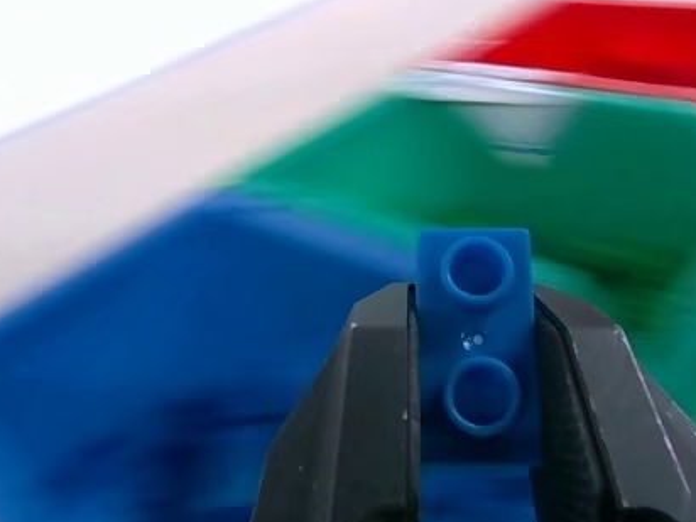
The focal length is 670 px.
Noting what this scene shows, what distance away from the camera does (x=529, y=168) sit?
279 millimetres

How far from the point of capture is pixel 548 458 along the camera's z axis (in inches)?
2.86

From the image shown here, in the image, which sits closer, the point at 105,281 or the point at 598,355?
the point at 598,355

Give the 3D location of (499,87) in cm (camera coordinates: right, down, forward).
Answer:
(6.5, -7.5, 28.1)

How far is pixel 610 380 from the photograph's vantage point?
0.066m

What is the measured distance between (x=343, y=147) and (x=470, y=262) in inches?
7.71

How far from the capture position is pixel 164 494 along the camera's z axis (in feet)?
0.700

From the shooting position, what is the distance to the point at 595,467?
0.193 ft

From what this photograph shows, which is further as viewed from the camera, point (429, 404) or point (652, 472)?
point (429, 404)

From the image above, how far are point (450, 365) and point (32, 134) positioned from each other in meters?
0.620

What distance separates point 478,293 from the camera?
8.5 cm

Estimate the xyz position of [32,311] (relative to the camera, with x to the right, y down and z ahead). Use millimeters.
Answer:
(-91, 15, 203)

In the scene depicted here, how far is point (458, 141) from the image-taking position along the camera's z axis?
28.6cm

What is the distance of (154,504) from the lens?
0.210 meters

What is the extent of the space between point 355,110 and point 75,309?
0.133 meters
